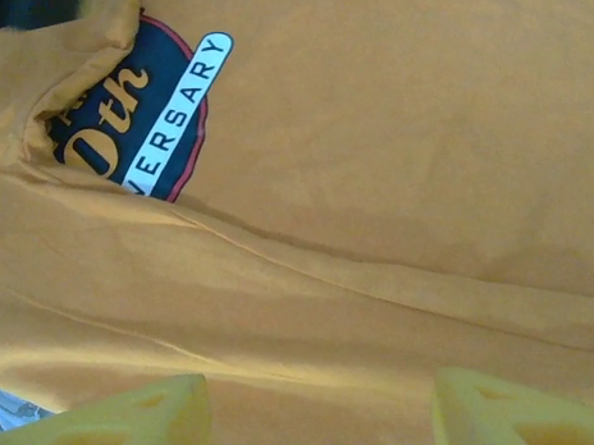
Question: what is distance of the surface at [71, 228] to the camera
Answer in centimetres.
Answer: 25.3

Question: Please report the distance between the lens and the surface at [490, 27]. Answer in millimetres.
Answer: 241

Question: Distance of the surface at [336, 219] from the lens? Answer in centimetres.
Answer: 22.6

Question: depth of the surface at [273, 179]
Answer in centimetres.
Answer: 23.9

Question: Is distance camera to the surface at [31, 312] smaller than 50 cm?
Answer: yep

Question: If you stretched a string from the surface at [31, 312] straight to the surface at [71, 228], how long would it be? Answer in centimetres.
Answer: 4.4

